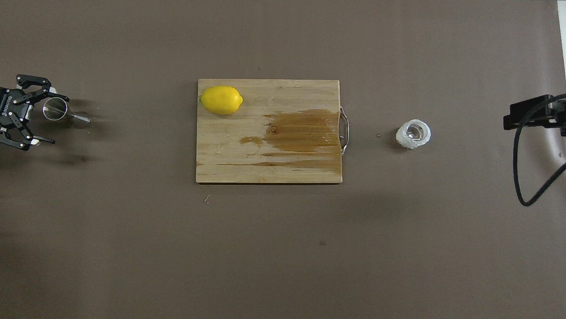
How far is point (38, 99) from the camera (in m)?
0.782
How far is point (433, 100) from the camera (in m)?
0.895
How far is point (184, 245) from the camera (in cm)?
84.7
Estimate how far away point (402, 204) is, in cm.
86.1
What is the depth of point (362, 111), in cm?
89.2
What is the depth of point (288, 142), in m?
0.861
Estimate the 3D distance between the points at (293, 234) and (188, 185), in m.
0.266
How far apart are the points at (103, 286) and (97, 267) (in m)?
0.044
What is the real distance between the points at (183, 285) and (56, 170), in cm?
39.2
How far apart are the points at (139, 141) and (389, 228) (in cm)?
61.3
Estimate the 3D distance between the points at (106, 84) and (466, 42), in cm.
88.4
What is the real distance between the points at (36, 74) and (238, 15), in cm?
50.8
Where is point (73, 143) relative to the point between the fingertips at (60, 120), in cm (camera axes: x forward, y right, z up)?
8.2, -1.4, -4.9
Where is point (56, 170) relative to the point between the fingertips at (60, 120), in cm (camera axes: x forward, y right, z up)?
7.5, -5.0, -11.0
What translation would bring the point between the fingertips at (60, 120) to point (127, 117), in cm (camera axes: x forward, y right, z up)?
10.4, 10.3, 1.3
